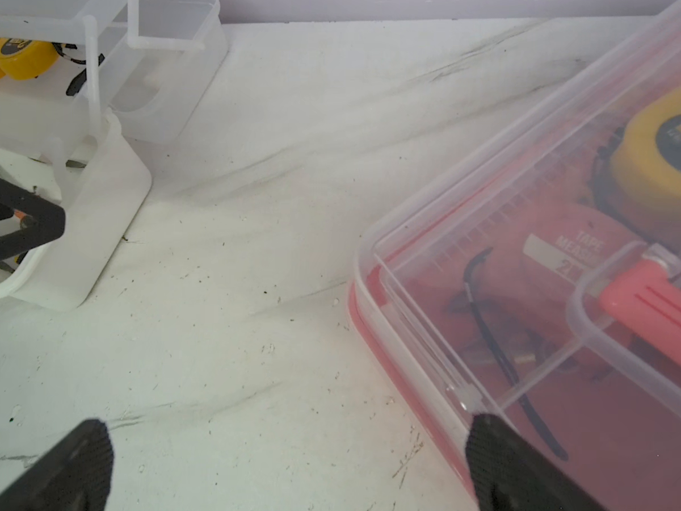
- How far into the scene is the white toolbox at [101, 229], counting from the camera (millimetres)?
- ~298 millimetres
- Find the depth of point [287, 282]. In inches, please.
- ~11.4 inches
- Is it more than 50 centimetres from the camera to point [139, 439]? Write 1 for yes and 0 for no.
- 0
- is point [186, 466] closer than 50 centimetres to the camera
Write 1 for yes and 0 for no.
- 1
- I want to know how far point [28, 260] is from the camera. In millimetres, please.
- ~244 millimetres
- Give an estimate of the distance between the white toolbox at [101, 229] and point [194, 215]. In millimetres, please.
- ~78 millimetres
